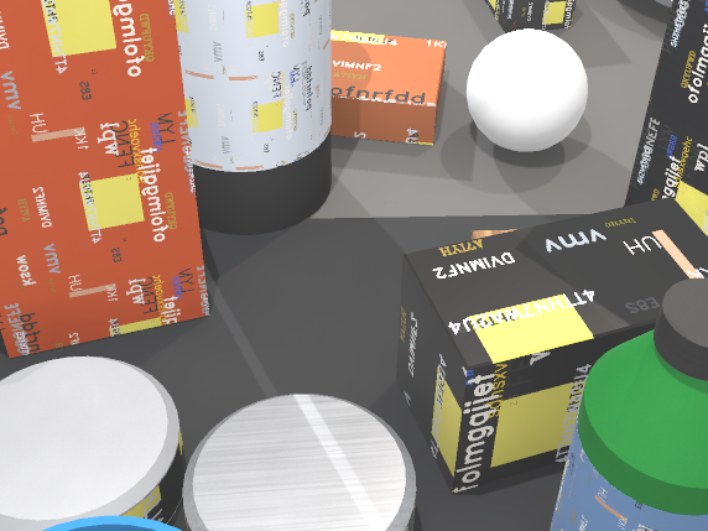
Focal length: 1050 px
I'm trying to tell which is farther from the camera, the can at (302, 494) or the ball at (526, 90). Between the can at (302, 494) and the ball at (526, 90), the object deeper in the scene is the ball.
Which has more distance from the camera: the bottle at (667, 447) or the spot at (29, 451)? Of the spot at (29, 451) and the bottle at (667, 447), the more remote from the camera is the spot at (29, 451).
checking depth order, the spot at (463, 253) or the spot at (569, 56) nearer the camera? Looking at the spot at (463, 253) and the spot at (569, 56), the camera sits closer to the spot at (463, 253).
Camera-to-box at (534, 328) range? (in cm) The estimated depth of the box at (534, 328) from the camera is 38.3 cm.
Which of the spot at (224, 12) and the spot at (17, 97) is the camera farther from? Out of the spot at (224, 12) and the spot at (17, 97), the one further from the camera is the spot at (224, 12).
